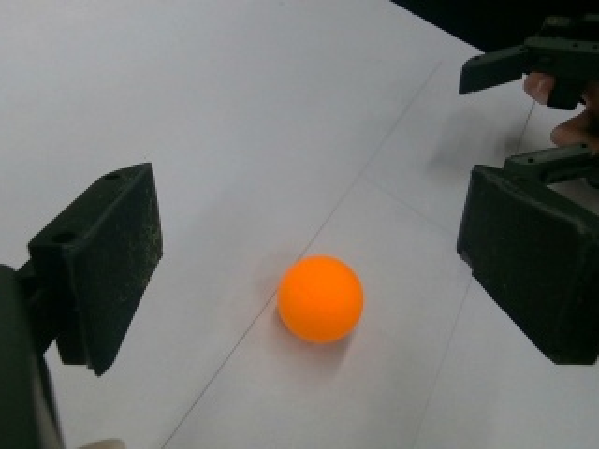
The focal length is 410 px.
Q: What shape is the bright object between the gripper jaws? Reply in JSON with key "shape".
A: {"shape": "sphere"}
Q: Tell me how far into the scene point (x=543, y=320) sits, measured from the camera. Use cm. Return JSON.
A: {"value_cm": 8.2}
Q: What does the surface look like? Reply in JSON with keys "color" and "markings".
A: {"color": "white or light grey", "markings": "thin dark lines"}
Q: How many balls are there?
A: There is one ball.
